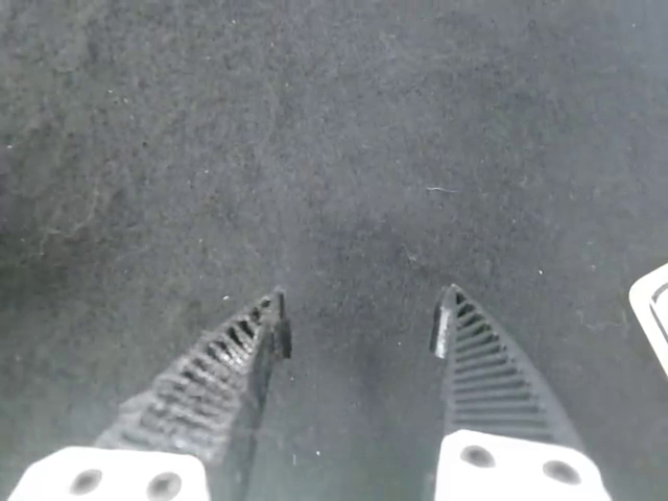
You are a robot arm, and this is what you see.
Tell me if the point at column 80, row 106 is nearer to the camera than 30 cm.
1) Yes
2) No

1) Yes

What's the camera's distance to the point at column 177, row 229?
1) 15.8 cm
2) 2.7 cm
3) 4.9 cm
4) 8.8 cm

1) 15.8 cm

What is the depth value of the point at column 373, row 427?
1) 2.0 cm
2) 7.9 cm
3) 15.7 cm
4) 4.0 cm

3) 15.7 cm

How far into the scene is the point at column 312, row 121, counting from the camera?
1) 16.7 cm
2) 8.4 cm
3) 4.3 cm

1) 16.7 cm

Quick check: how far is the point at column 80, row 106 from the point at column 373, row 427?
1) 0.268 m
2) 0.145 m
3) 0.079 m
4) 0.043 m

2) 0.145 m

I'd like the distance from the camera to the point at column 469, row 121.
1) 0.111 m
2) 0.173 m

2) 0.173 m

